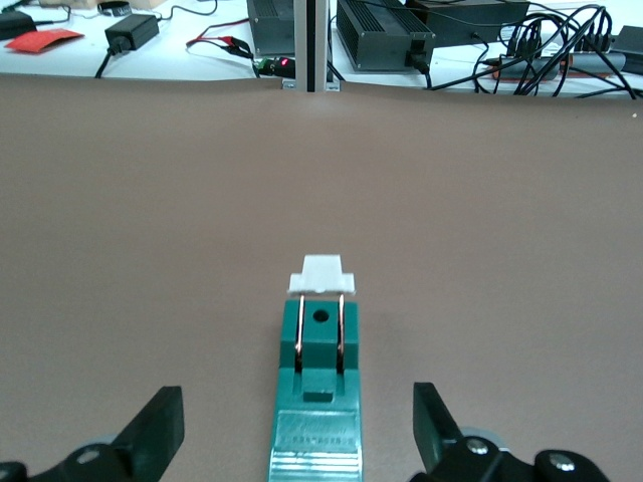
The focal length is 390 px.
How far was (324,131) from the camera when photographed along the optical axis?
45.0 centimetres

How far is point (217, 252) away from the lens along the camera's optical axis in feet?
1.007

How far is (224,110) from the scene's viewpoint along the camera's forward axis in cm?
47.9

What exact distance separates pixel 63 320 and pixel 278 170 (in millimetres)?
224

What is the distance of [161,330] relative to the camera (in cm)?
25.5

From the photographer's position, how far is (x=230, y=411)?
0.718 feet

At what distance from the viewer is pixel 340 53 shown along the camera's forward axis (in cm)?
64.8

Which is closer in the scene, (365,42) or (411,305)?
(411,305)

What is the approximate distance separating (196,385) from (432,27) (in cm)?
67.8

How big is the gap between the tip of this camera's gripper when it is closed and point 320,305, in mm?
58

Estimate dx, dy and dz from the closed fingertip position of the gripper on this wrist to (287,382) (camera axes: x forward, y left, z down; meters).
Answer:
(0.033, 0.008, 0.007)

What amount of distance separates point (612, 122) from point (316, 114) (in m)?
0.377

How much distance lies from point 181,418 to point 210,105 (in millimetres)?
424

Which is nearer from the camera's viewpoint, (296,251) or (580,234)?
(296,251)

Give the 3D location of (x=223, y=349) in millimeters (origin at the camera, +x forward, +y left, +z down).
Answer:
(246, 64, 66)

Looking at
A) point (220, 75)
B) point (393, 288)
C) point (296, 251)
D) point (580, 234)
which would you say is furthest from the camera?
point (220, 75)

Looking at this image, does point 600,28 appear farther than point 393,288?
Yes

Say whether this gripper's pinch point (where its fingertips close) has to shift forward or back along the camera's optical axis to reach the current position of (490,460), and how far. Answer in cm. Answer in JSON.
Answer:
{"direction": "back", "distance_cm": 6.6}

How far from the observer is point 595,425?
219 mm

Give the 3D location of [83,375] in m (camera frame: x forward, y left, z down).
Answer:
(0.231, 0.144, 0.078)

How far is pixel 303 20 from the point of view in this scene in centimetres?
45.1

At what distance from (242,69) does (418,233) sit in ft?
1.347

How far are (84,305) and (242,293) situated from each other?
10.8 cm

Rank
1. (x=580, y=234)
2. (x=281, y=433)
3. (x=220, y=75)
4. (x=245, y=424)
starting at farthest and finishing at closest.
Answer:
(x=220, y=75), (x=580, y=234), (x=245, y=424), (x=281, y=433)

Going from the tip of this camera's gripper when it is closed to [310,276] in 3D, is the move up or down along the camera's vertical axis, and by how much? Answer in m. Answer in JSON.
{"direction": "up", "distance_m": 0.044}

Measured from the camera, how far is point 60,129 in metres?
0.437

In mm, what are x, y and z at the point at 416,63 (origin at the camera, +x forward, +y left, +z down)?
(580, -137, -272)
